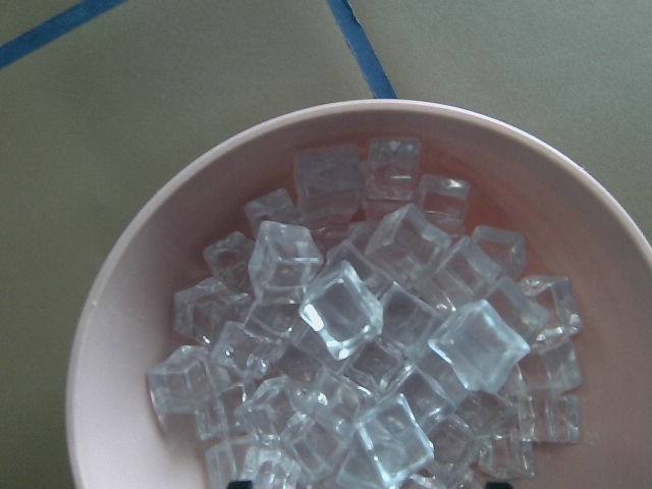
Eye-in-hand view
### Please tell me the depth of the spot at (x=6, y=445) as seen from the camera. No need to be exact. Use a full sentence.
The distance from the camera to the spot at (x=6, y=445) is 25 cm.

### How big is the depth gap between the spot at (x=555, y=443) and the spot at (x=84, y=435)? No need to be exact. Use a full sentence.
Taking the spot at (x=84, y=435) as the reference, the spot at (x=555, y=443) is farther away by 5 cm.

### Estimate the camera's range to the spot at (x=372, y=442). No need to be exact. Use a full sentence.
In this image, the depth of the spot at (x=372, y=442) is roughly 18 cm.

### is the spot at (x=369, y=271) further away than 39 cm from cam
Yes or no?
No.

